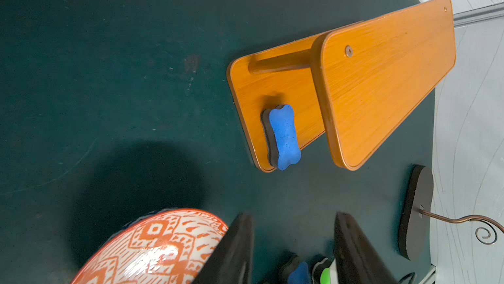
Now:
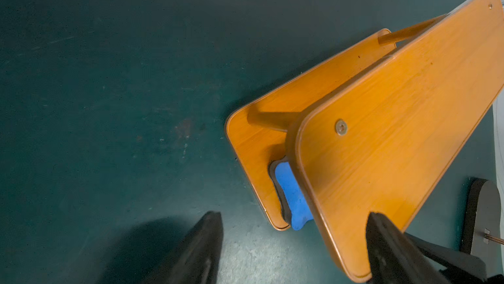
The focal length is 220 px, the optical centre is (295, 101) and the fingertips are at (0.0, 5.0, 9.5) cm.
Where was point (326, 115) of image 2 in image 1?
[341, 39]
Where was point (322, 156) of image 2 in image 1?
[335, 67]
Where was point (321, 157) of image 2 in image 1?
[335, 68]
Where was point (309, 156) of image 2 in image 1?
[328, 63]
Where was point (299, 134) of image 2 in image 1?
[324, 43]
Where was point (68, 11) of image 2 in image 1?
out of view
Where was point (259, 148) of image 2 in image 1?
[255, 96]
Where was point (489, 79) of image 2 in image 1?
[440, 62]
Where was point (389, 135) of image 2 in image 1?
[377, 74]
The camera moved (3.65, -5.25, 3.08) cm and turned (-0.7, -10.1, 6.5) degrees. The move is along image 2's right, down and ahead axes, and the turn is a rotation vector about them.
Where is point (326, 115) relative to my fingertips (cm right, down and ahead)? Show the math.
Same point in image 1: (341, 39)
Lens distortion: small
Without the rotation = (341, 39) rotated by (0.7, 10.1, -6.5) degrees = (376, 25)
Parallax in y = 25 - 115 = -90 px
Pixels from centre = 25 - 101 = -76 px
Depth = (focal length * move down - pixels from centre * move ahead) / parallax = (220 * (-5.25) - (-76) * 3.08) / (-90) = (-1155 - (-234.08)) / (-90) = -920.92 / (-90) = 10.2 cm
Right of the camera = (x - centre x) * depth / focal length = (326 - 295) * 10.2 / 220 = 1.4 cm
Down from the camera = (y - centre y) * depth / focal length = (115 - 101) * 10.2 / 220 = 0.6 cm
Offset = (right, down, depth) - fingertips = (1.4, 0.6, 10.2) - (0.0, 5.0, 9.5) = (1.4, -4.4, 0.7) cm
Would closing now pinch that exact spot? no
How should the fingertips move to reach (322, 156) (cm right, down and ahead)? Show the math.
Same point in image 1: (335, 67)
Lens distortion: small
Without the rotation = (335, 67) rotated by (0.7, 10.1, -6.5) degrees = (372, 56)
Parallax in y = 56 - 156 = -100 px
Pixels from centre = 56 - 101 = -45 px
Depth = (focal length * move down - pixels from centre * move ahead) / parallax = (220 * (-5.25) - (-45) * 3.08) / (-100) = (-1155 - (-138.6)) / (-100) = -1016.4 / (-100) = 10.2 cm
Right of the camera: about 1.3 cm
Down from the camera: about 2.4 cm
Offset = (right, down, depth) - fingertips = (1.3, 2.4, 10.2) - (0.0, 5.0, 9.5) = (1.3, -2.6, 0.7) cm
Would closing now pinch that exact spot? no
